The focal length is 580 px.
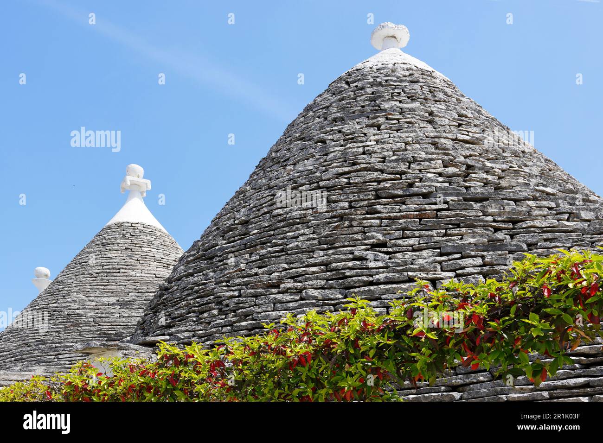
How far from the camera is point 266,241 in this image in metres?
7.63

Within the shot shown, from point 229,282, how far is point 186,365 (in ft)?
7.57

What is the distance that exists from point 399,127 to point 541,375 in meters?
5.14

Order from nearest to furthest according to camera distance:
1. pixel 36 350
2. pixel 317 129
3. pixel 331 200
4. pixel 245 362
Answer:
pixel 245 362
pixel 331 200
pixel 317 129
pixel 36 350

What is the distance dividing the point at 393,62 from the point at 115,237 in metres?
8.56

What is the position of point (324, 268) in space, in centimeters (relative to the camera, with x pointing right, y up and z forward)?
(28, -55, 682)

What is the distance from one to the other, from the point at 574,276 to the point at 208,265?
5511 mm

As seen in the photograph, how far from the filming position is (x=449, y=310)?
4.05 meters

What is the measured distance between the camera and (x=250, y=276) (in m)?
7.36

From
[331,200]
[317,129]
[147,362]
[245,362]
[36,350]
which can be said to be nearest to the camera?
[245,362]

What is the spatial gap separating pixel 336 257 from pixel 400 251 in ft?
2.47

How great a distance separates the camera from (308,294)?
661 centimetres

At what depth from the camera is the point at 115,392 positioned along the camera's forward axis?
558 centimetres

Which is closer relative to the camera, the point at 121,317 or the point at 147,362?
the point at 147,362

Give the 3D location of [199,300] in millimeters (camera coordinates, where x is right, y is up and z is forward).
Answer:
(-1368, -1056, 7773)

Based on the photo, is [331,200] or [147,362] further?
[331,200]

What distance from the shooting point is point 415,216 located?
6965mm

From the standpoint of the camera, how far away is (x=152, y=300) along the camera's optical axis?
926cm

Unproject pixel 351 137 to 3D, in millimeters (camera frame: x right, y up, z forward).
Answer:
(724, 1205, 8328)

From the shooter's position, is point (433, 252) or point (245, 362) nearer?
point (245, 362)

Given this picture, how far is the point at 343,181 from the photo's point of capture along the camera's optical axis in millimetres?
7656

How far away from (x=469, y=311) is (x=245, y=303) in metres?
3.67

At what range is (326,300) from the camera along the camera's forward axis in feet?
21.2
